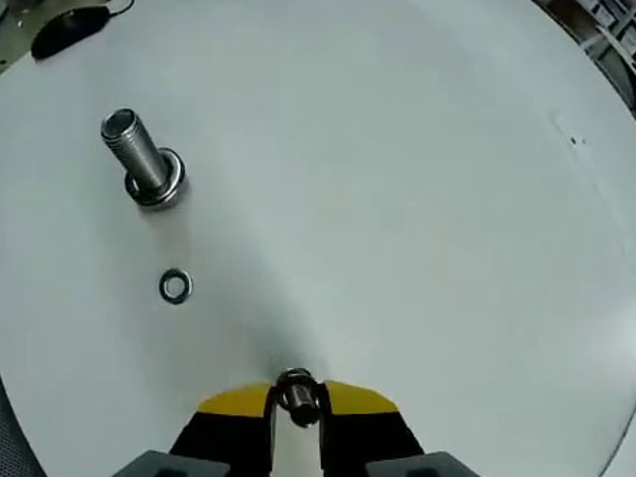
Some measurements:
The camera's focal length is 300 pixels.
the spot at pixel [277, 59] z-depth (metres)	0.213
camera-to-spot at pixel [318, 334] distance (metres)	0.152
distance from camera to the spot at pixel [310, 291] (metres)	0.159
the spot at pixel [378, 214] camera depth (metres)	0.179
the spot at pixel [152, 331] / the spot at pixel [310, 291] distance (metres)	0.089
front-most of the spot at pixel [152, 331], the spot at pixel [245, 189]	spot at pixel [152, 331]
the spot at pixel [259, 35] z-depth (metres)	0.223
